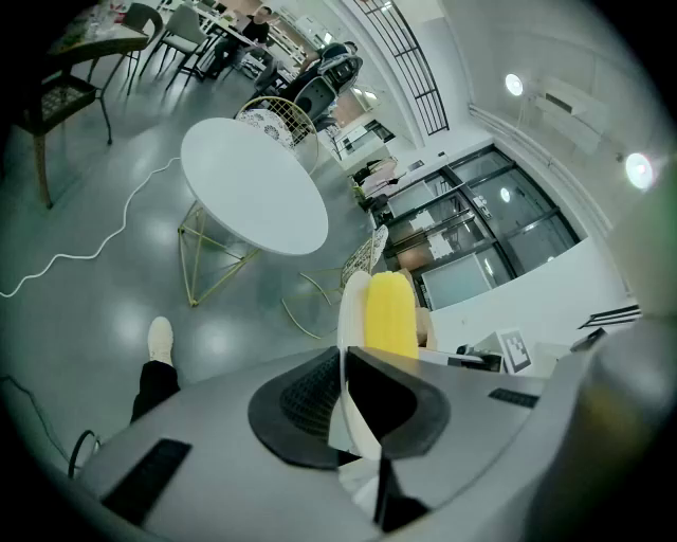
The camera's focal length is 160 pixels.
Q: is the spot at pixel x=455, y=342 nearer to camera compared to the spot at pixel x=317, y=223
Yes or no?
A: No
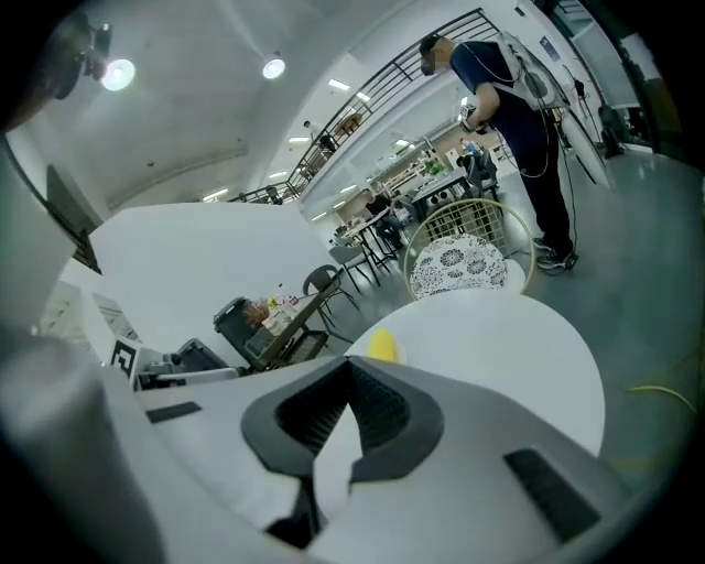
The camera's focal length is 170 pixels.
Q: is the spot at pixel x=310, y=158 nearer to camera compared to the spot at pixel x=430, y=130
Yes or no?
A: No
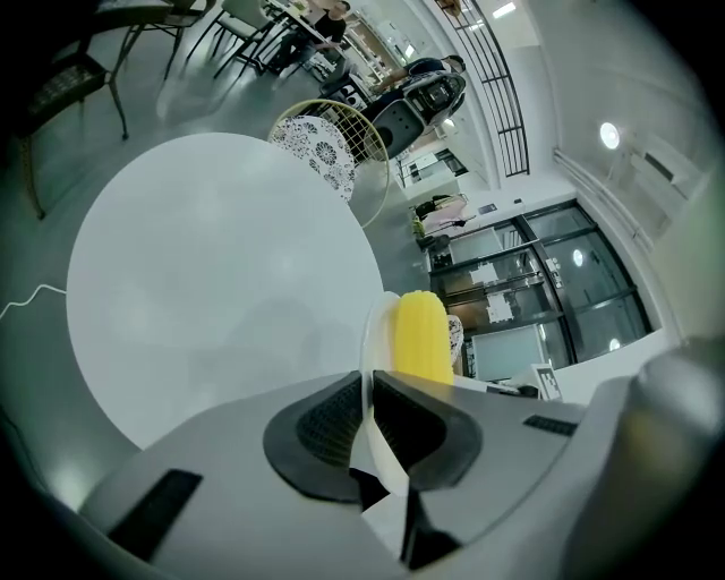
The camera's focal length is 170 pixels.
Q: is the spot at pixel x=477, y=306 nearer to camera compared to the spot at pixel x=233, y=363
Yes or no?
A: No
